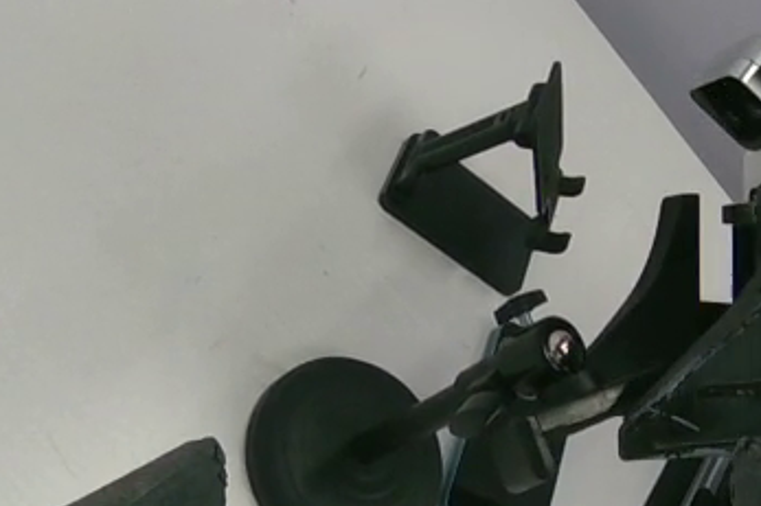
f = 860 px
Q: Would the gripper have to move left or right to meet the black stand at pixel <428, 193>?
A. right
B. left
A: B
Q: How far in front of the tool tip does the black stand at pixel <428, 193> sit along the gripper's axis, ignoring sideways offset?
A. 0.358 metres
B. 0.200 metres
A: A
